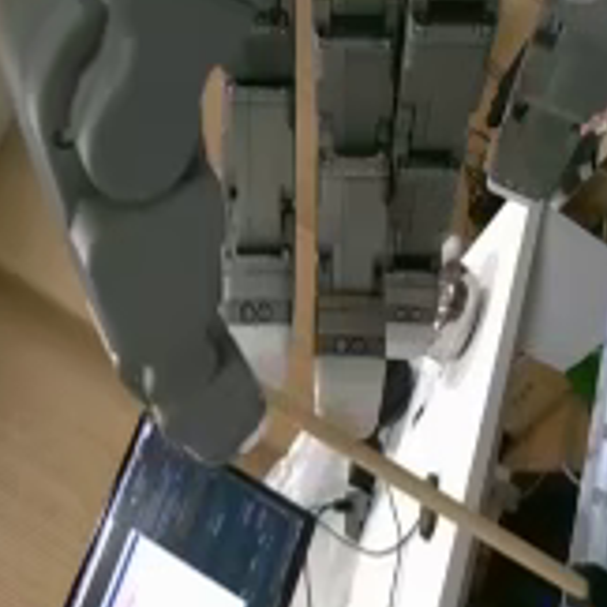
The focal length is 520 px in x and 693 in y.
Prompt: What distance separates the point at (294, 458) from the camera in m?
Response: roughly 0.920 m

Prompt: Which one is less deep in the scene, the point at (526, 466) or the point at (136, 522)?
Response: the point at (136, 522)

Prompt: The point at (361, 485) to the point at (406, 414), how far in m?
Response: roughly 0.124 m

Prompt: What is the distance between the camera and the point at (20, 541) in m?
Response: roughly 2.340 m

Prompt: Let me know the depth of the point at (43, 440). (in m)
Response: roughly 2.478 m

Prompt: depth of the point at (361, 485)
(in m)
Response: roughly 0.880 m

